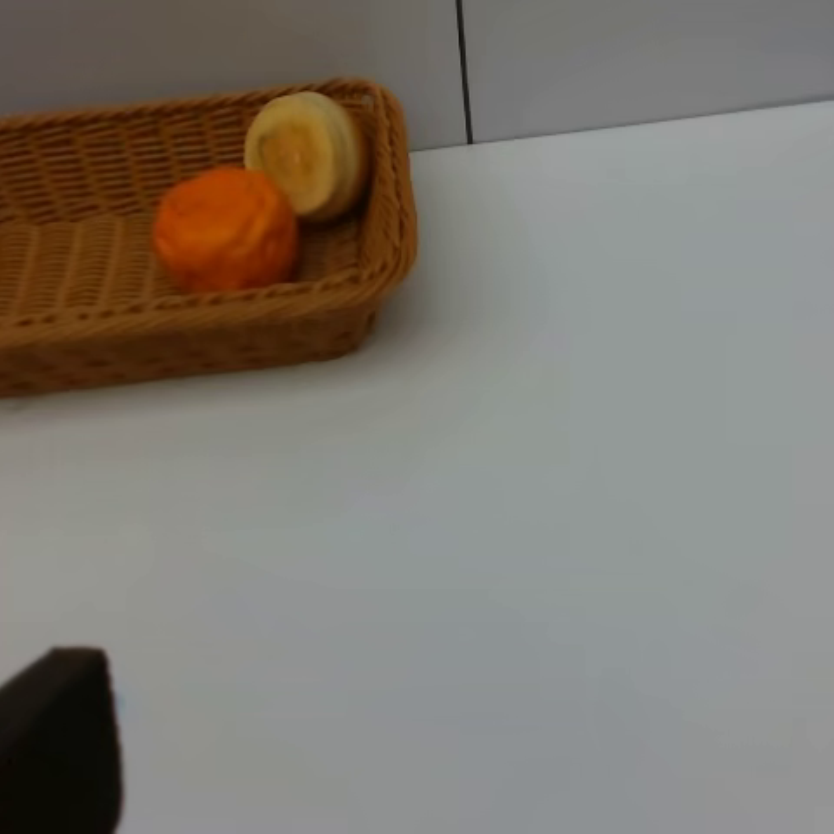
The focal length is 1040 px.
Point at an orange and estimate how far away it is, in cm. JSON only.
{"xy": [225, 226], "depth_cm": 52.8}
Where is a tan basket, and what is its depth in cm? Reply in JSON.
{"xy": [35, 287], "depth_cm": 59.1}
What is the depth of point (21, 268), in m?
0.61
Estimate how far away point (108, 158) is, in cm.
61.4
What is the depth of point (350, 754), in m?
0.39
